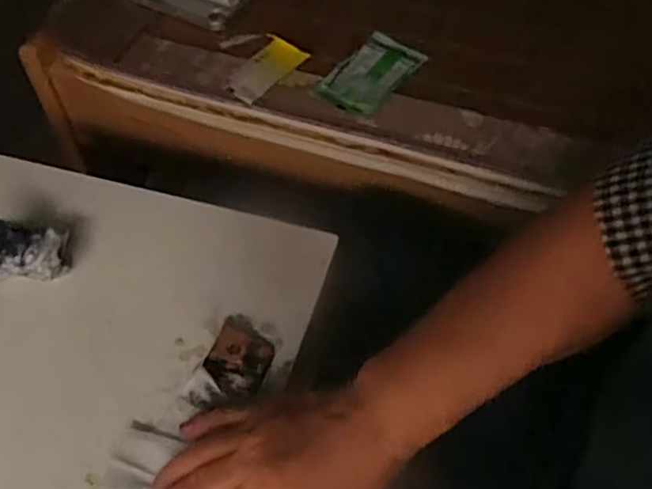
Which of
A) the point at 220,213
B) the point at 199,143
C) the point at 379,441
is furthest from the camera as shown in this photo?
the point at 199,143

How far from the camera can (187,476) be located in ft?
1.27

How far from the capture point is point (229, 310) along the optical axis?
49.0cm

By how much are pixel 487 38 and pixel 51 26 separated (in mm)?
473

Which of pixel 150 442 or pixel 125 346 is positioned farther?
pixel 125 346

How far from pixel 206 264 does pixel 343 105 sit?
0.21 metres

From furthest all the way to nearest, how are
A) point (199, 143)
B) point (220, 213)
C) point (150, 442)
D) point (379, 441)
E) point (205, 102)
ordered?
point (199, 143)
point (205, 102)
point (220, 213)
point (150, 442)
point (379, 441)

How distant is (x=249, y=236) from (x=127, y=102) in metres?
0.27

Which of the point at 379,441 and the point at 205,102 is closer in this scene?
the point at 379,441

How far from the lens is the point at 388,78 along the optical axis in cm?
62.5

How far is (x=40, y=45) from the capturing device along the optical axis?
26.83 inches

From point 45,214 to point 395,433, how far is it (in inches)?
14.61

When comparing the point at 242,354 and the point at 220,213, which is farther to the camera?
the point at 220,213

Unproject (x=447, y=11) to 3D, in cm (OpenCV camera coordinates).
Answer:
(13.2, -25.5, 70.1)

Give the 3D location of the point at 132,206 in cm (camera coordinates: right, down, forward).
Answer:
(-17.2, -3.4, 55.1)

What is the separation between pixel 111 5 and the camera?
0.70 metres

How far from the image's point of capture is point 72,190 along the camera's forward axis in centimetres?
56.1

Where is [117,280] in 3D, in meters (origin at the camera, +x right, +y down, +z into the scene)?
(-0.174, 0.030, 0.517)

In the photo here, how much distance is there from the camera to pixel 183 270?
51.6 cm

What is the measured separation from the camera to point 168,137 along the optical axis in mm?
740

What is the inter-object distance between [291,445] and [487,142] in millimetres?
348

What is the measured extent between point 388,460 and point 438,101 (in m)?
0.36

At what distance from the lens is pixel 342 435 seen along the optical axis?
0.36 m
